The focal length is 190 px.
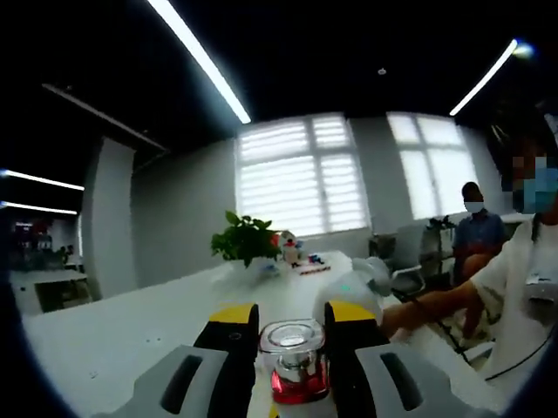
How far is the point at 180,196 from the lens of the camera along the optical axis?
2.578 metres

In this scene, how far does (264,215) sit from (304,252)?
105.3 centimetres

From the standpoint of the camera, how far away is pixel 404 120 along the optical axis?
2176 mm

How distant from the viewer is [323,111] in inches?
94.46

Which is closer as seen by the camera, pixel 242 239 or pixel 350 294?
pixel 350 294

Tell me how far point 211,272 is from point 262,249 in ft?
1.937

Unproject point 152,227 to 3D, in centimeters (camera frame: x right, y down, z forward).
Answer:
(-240.2, 14.1, 262.2)

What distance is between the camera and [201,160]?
101.87 inches

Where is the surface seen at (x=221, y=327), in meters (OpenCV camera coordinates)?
(-0.033, 0.053, 0.075)

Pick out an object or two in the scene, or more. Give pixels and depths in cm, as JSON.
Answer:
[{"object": "white bottle", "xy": [294, 370], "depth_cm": 7.5}]

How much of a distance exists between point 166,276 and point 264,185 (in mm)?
2238

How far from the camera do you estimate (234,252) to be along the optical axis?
0.803 m

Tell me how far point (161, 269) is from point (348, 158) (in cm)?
342.0

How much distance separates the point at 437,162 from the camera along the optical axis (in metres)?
2.049

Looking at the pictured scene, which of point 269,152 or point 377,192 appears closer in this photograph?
point 377,192

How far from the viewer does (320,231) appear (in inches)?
90.98

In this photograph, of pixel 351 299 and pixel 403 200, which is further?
pixel 403 200

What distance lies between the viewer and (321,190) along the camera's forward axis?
2.350 meters
